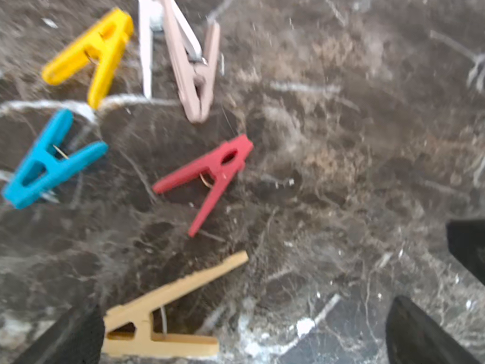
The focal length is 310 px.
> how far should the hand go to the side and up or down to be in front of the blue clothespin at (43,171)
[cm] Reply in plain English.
That's 10.2cm to the left and 0.2cm up.
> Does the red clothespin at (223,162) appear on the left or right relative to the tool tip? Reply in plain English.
Going by the photo, left.
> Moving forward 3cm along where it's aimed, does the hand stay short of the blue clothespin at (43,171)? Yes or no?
yes
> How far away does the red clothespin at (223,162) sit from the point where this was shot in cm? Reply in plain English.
Estimated at 17.2cm.
